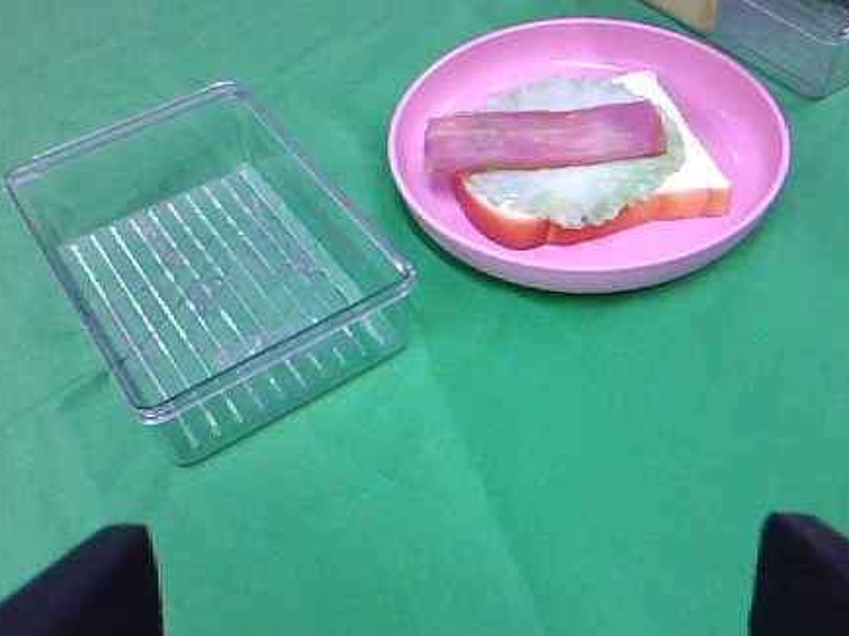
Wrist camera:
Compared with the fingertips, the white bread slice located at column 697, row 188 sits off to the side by 13 cm right.
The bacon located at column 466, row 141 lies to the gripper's right.
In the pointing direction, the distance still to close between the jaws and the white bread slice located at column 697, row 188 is 39 cm.
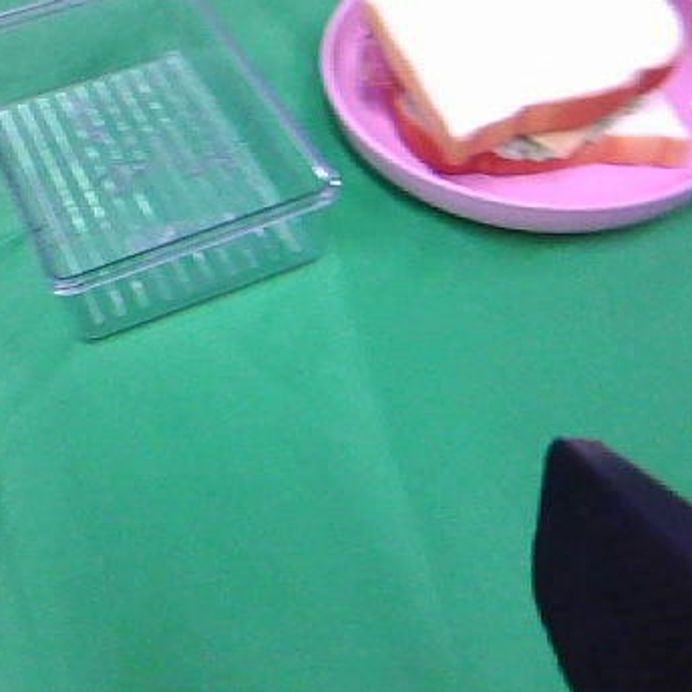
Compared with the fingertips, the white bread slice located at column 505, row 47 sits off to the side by 14 cm right.
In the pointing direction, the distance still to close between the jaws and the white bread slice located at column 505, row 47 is 38 cm.
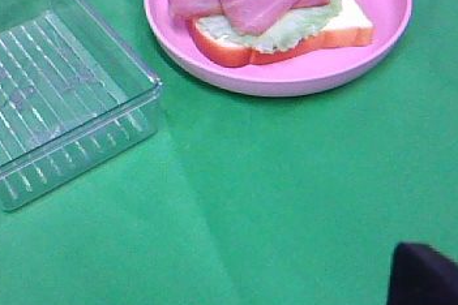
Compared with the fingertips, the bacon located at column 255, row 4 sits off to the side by 6 cm right.
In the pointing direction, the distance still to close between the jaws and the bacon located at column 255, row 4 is 39 cm.
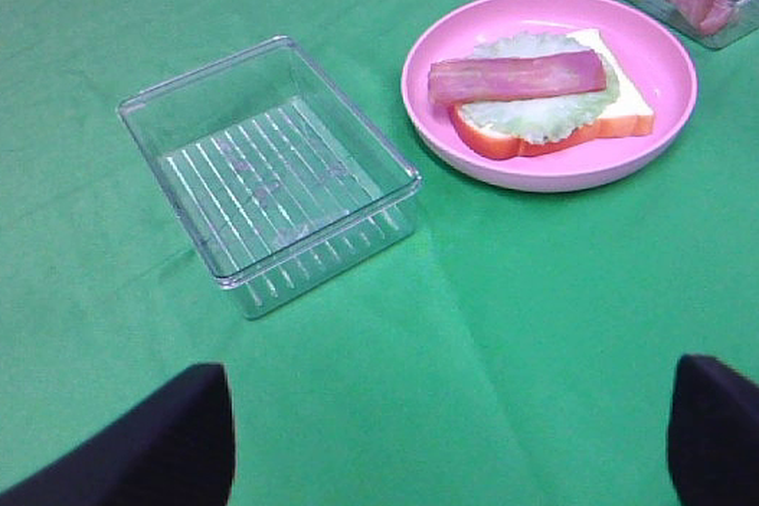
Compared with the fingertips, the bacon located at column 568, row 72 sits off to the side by 9 cm right.
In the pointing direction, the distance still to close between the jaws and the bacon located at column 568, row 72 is 41 cm.
